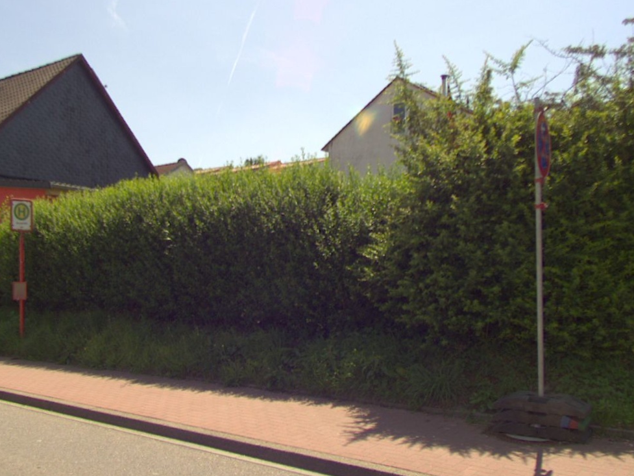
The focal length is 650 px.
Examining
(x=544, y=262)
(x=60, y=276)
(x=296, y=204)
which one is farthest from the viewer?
(x=60, y=276)

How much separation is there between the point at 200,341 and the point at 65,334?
318cm

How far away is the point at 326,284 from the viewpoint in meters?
8.67

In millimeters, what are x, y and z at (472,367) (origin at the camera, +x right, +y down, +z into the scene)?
(1670, 1387, 7251)

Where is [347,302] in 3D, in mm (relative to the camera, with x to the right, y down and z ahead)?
(392, 840, 8760)

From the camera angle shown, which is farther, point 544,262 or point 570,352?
point 570,352

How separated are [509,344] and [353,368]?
69.2 inches

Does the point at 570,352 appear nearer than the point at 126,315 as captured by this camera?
Yes

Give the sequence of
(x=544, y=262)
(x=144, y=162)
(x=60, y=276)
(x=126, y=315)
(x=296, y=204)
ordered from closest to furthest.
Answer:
(x=544, y=262)
(x=296, y=204)
(x=126, y=315)
(x=60, y=276)
(x=144, y=162)

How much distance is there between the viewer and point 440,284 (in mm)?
7376

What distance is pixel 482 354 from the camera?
7371mm

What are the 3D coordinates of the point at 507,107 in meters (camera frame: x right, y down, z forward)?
(2.02, -1.36, 7.32)

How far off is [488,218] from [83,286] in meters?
7.85

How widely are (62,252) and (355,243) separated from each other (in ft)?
21.4

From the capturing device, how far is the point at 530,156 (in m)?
7.20

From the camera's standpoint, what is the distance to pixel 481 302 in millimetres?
7091

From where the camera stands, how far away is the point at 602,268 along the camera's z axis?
6879 millimetres

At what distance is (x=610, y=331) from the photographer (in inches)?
273

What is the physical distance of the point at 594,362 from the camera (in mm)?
7000

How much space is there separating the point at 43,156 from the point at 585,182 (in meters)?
18.9

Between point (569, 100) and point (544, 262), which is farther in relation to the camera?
point (569, 100)

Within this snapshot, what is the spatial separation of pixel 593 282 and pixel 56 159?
19382 millimetres

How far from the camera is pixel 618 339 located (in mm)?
7077
